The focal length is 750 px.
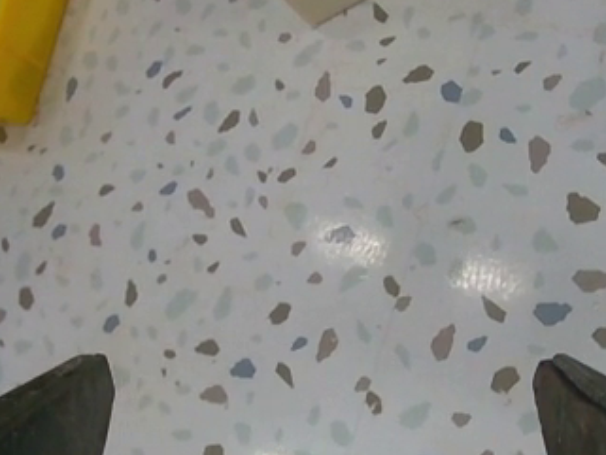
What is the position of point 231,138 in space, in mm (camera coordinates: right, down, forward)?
(-49, -61, 521)

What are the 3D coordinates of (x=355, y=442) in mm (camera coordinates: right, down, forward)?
(30, 121, 410)

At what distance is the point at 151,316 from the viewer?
1.680ft

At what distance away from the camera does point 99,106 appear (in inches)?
23.66

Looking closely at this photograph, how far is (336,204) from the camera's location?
0.46 meters

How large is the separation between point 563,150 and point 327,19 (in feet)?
0.62

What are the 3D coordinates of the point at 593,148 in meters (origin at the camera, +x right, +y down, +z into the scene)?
(0.154, -0.042, 0.391)

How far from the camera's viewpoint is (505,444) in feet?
1.21

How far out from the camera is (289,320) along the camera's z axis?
17.95 inches

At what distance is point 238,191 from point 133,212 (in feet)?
0.31

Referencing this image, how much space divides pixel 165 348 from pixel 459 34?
0.905 feet

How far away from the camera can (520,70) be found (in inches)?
16.75

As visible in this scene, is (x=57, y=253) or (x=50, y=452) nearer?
(x=50, y=452)

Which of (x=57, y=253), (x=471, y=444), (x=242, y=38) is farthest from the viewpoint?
(x=57, y=253)

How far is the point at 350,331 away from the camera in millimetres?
433

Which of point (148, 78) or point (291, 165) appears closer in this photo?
point (291, 165)

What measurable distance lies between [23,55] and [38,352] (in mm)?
243

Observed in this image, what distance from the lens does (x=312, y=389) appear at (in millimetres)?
434

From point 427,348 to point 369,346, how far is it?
0.118 feet

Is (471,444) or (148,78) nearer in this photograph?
(471,444)

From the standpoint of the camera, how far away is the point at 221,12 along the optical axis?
22.05 inches

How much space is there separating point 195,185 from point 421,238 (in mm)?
178

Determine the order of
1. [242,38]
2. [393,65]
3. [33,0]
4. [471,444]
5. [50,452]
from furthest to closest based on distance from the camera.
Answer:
[33,0]
[242,38]
[393,65]
[471,444]
[50,452]
